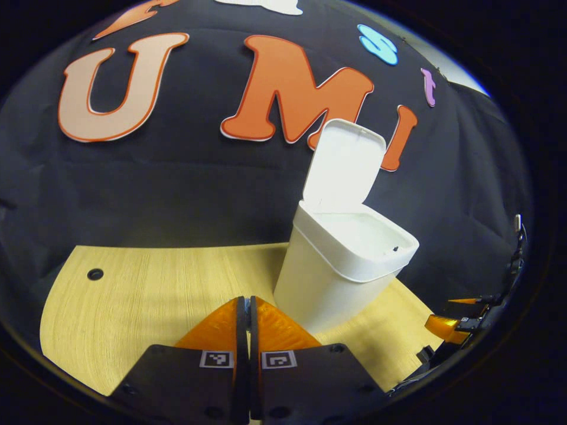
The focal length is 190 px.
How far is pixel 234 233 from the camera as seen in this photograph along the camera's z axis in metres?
0.59

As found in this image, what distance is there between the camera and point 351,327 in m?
0.44

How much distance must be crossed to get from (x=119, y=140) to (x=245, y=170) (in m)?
0.32

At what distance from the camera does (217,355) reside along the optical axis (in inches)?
2.29

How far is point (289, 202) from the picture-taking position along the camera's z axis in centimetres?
58.7

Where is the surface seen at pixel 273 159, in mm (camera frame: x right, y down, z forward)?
(-22, -152, 459)

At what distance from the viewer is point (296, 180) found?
1.759ft

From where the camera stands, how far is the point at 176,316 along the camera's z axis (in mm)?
359

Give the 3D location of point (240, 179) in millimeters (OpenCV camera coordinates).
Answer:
(-107, -97, 464)

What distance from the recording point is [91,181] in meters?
0.28

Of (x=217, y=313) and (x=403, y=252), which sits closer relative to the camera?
(x=217, y=313)

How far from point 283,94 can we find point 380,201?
609mm

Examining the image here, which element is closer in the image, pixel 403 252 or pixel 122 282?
pixel 403 252

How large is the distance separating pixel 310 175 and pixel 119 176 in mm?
433

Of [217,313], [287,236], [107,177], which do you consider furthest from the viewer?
[287,236]

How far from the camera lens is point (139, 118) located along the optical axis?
0.26m

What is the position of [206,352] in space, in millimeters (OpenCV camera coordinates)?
(-30, 73, 58)

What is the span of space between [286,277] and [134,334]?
42.8cm

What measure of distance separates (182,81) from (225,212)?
405mm

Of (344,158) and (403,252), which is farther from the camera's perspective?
(344,158)

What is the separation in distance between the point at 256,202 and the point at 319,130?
11.28 inches

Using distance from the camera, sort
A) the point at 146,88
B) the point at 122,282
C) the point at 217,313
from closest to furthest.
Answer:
the point at 217,313, the point at 146,88, the point at 122,282

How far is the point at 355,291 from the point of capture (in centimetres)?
27.8
